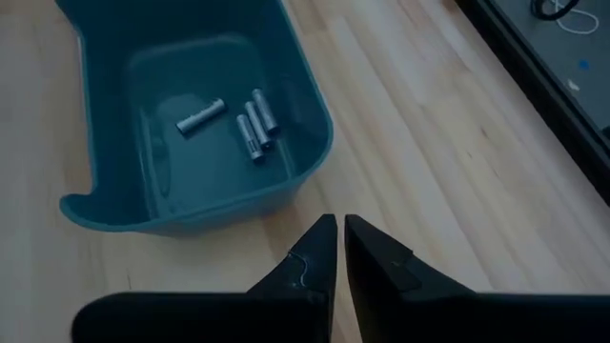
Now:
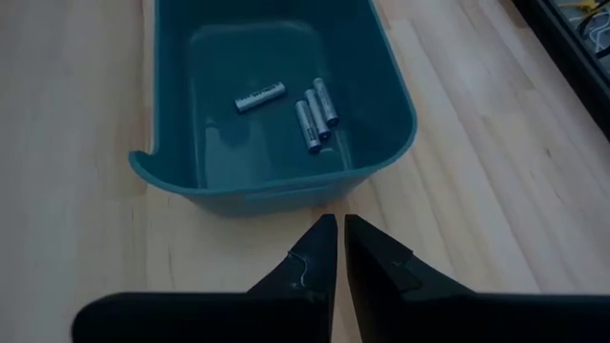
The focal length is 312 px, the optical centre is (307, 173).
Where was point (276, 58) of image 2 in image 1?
[215, 74]
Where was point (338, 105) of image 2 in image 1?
[277, 113]
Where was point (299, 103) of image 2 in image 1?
[240, 117]
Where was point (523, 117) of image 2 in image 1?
[460, 101]
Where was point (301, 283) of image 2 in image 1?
on the gripper
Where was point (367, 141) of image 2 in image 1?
[304, 148]
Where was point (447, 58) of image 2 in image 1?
[383, 52]
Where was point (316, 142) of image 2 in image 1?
[259, 153]
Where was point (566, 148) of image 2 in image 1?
[501, 126]
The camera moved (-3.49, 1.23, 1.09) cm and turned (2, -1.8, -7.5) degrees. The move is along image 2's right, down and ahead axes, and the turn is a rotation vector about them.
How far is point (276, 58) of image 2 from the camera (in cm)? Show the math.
In image 1: (215, 74)
Lens distortion: small
Without the rotation = (215, 74) rotated by (-2, 1.8, 7.5) degrees = (239, 76)
Disparity in x = 239 - 276 = -37 px
Pixels from centre = 239 - 307 = -68 px
Depth = (focal length × move right - pixels from centre × move ahead) / disparity = (312 × (-3.49) - (-68) × 1.09) / (-37) = (-1088.88 - (-74.12)) / (-37) = -1014.76 / (-37) = 27.4 cm
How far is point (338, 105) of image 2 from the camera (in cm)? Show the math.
In image 1: (277, 113)
Lens distortion: small
Without the rotation = (277, 113) rotated by (-2, 1.8, 7.5) degrees = (294, 122)
Disparity in x = 294 - 338 = -44 px
Pixels from centre = 294 - 307 = -13 px
Depth = (focal length × move right - pixels from centre × move ahead) / disparity = (312 × (-3.49) - (-13) × 1.09) / (-44) = (-1088.88 - (-14.17)) / (-44) = -1074.71 / (-44) = 24.4 cm
